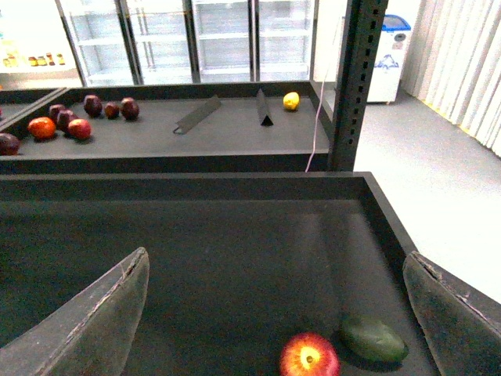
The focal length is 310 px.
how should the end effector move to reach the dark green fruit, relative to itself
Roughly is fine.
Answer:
17cm right, 34cm down and 21cm forward.
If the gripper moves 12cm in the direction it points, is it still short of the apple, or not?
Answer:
Yes.
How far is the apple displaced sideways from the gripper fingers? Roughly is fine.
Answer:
7cm right.
